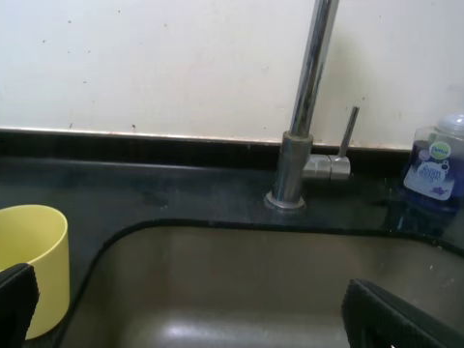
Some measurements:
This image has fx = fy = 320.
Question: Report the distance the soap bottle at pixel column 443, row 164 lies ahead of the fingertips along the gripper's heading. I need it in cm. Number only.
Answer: 28.5

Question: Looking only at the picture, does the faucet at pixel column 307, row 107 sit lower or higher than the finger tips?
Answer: higher

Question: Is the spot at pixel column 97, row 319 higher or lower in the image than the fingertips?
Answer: lower

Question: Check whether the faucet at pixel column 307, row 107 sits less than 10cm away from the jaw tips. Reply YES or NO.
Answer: NO

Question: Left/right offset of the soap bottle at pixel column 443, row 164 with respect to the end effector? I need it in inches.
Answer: right: 11.6

